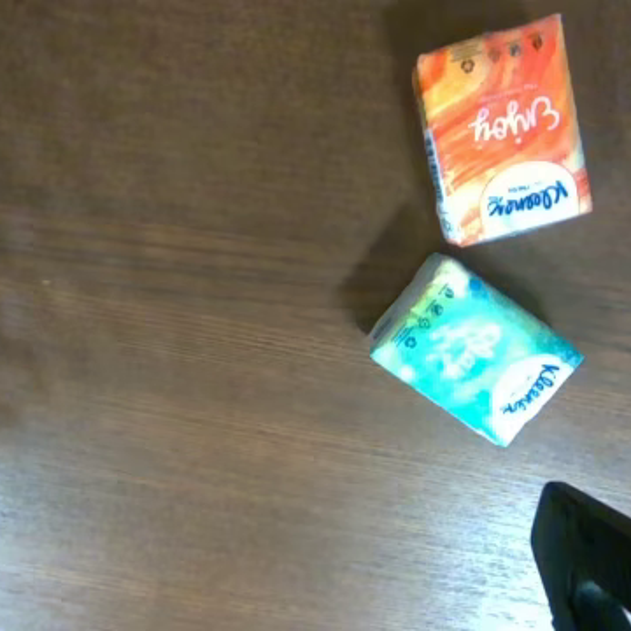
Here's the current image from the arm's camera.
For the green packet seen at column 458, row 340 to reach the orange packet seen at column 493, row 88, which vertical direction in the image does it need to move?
Up.
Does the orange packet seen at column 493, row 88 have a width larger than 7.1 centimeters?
No.
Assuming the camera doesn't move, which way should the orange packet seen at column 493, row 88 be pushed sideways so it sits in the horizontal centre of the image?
Left.
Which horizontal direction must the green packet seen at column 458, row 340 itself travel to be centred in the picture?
Left.
